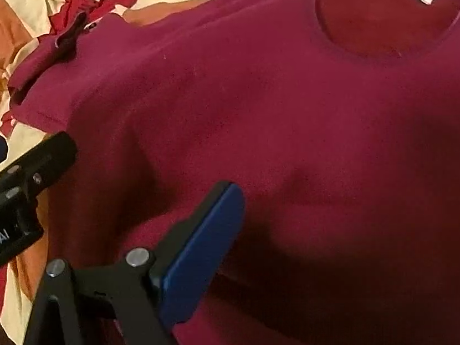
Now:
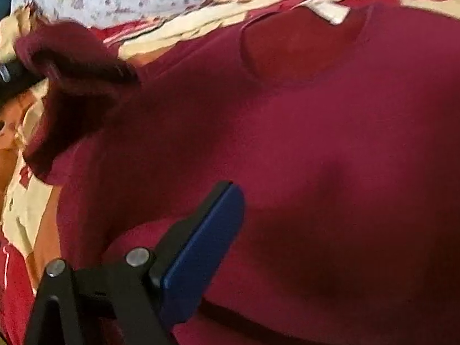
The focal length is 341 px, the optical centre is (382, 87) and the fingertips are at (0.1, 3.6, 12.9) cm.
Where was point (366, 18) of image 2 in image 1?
out of view
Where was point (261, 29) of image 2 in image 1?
out of view
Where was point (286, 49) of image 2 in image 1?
[366, 19]
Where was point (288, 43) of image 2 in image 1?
[369, 13]
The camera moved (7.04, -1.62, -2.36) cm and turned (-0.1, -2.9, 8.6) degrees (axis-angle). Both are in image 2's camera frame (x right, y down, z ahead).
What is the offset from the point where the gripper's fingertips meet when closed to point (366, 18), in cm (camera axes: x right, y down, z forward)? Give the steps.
Match in image 1: out of view, so can't triangulate
Estimated depth ≈ 26.0 cm
Right of the camera = (x - centre x) * depth / focal length = (366 - 382) * 26.0 / 341 = -1.2 cm
Down from the camera = (y - centre y) * depth / focal length = (18 - 87) * 26.0 / 341 = -5.3 cm
Offset = (right, down, depth) - fingertips = (-1.2, -5.3, 26.0) - (0.1, 3.6, 12.9) = (-1.3, -8.9, 13.1) cm
Would the fingertips close on that exact spot? no
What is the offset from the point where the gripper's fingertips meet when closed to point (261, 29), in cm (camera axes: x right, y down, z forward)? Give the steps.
Match in image 1: out of view, so can't triangulate
Estimated depth ≈ 26.0 cm
Right of the camera ≈ -9.8 cm
Down from the camera ≈ -4.6 cm
Offset = (right, down, depth) - fingertips = (-9.8, -4.6, 26.0) - (0.1, 3.6, 12.9) = (-9.9, -8.2, 13.1) cm
Would the fingertips close on that exact spot? no
